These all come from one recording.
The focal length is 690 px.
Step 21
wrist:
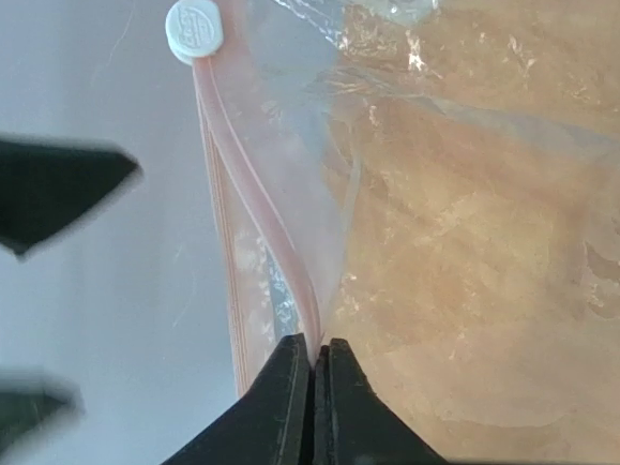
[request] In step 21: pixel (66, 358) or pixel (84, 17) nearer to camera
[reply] pixel (84, 17)
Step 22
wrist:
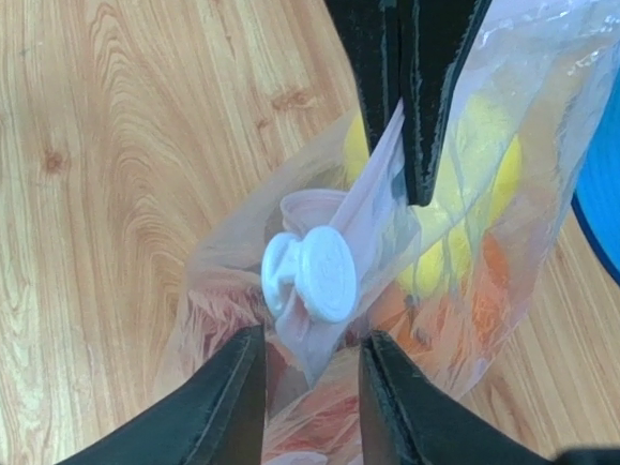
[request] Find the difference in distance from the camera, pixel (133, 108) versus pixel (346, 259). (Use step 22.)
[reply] 35.8 centimetres
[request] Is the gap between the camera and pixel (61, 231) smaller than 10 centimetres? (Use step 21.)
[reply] no
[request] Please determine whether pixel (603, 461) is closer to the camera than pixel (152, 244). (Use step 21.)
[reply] yes
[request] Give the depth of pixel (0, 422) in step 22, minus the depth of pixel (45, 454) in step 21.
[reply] -37.3 centimetres
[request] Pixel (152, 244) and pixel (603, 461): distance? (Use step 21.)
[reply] 47.0 centimetres
